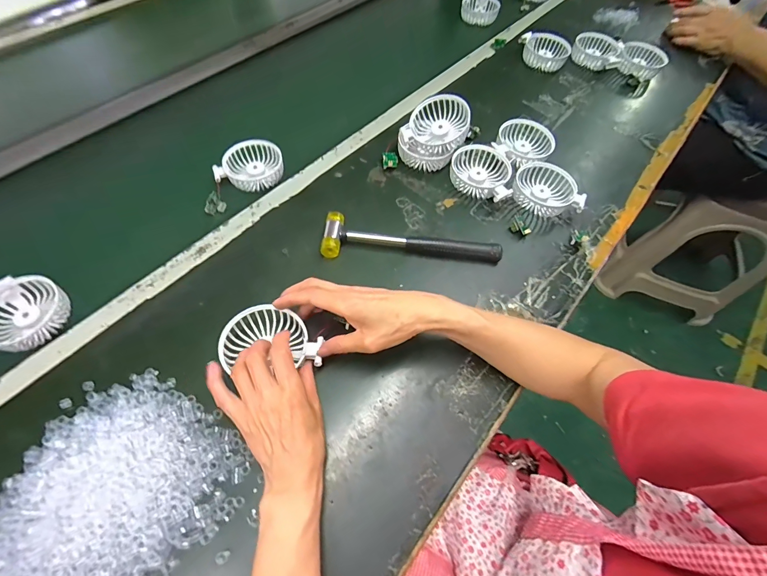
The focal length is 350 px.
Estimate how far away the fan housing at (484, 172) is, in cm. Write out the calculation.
Edges: (449, 172), (512, 172)
Actual span ≈ 9.8 cm
Span in pixels = 512 - 449 = 63 px
Depth = focal length × actual span / span in pixels = 350 × 9.8 / 63 = 54.4 cm
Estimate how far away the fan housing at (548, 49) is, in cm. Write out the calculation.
Edges: (522, 52), (571, 52)
Actual span ≈ 10.2 cm
Span in pixels = 571 - 522 = 49 px
Depth = focal length × actual span / span in pixels = 350 × 10.2 / 49 = 72.9 cm
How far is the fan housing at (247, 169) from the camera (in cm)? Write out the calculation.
Edges: (211, 167), (283, 166)
Actual span ≈ 11.5 cm
Span in pixels = √((283 - 211)² + (167 - 166)²) = 72 px
Depth = focal length × actual span / span in pixels = 350 × 11.5 / 72 = 55.9 cm
